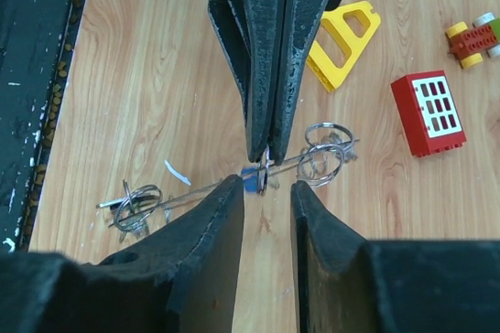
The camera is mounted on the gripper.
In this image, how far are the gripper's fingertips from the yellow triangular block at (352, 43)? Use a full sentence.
Distance from the claw tips to the yellow triangular block at (352, 43) is estimated at 36.4 centimetres.

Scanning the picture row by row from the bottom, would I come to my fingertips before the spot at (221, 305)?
No.

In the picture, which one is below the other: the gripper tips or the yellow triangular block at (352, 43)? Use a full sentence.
The gripper tips appear below the yellow triangular block at (352, 43) in the picture.

